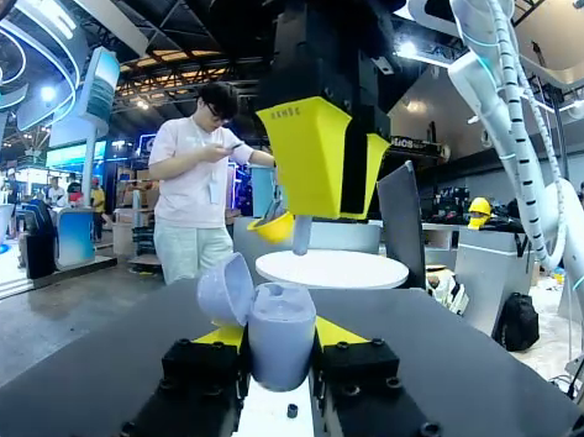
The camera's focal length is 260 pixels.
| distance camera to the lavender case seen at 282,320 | 8.6 cm |
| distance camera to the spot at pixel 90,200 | 281.1 cm |
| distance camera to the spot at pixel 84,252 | 251.1 cm |
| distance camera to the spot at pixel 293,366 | 8.8 cm |
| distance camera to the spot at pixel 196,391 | 6.2 cm |
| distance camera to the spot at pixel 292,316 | 8.9 cm |
